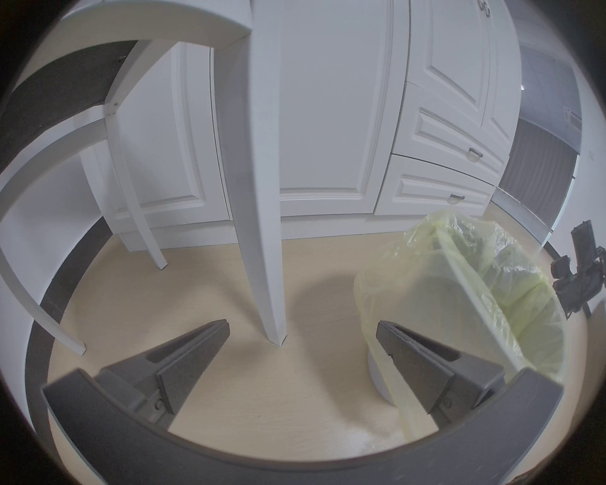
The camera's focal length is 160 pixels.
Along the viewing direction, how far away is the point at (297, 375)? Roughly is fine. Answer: approx. 9 inches
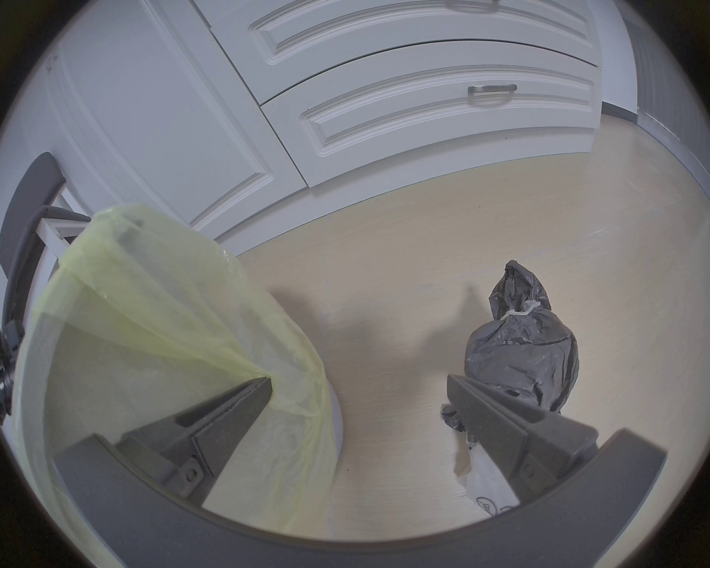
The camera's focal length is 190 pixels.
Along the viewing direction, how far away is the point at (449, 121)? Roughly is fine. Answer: approx. 10 inches
